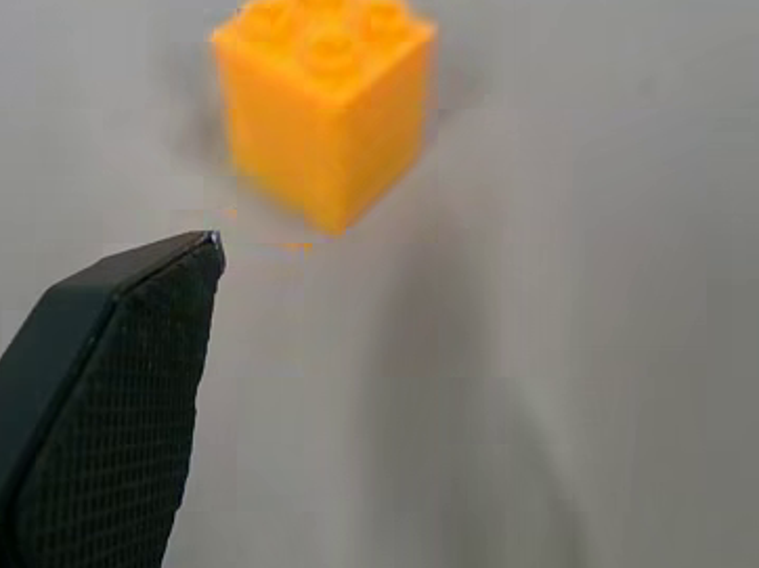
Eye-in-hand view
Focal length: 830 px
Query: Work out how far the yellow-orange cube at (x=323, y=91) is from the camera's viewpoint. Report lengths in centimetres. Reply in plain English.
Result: In this image, the depth of the yellow-orange cube at (x=323, y=91) is roughly 15.4 cm.
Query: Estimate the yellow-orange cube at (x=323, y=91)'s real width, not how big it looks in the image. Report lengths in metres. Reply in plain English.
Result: To grasp the yellow-orange cube at (x=323, y=91), the gripper must open about 0.053 m.
